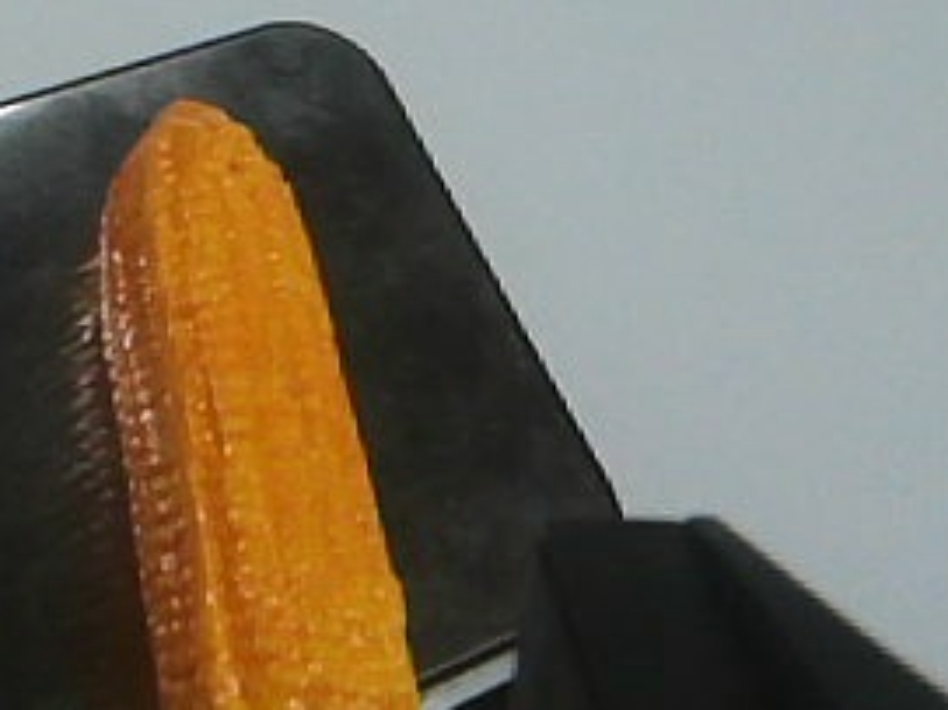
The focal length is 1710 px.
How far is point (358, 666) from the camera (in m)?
0.277
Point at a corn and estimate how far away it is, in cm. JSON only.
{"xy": [267, 578], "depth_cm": 27.7}
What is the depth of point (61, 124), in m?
0.349
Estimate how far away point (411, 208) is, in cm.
36.1
